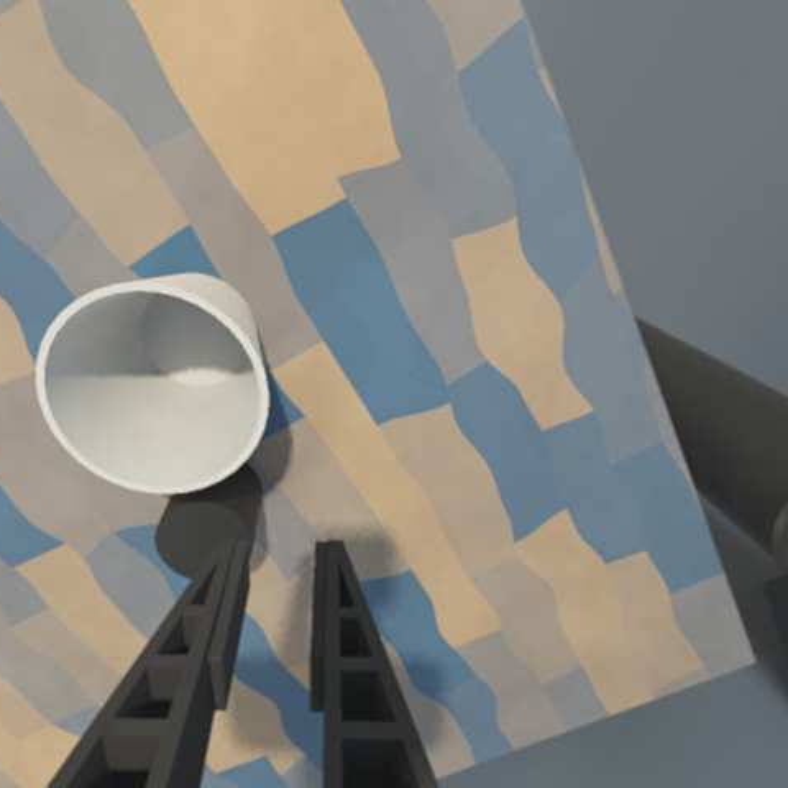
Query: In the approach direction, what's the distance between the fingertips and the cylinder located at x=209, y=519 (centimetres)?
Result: 13.3 centimetres.
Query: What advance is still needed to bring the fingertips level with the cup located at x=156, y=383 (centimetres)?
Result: 16.6 centimetres.
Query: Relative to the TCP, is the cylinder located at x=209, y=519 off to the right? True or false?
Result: False.
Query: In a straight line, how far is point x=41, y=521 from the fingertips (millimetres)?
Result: 271 millimetres.
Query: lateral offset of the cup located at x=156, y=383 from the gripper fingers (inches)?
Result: 3.1 inches to the left.
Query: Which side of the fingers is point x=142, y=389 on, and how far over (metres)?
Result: 0.083 metres to the left.
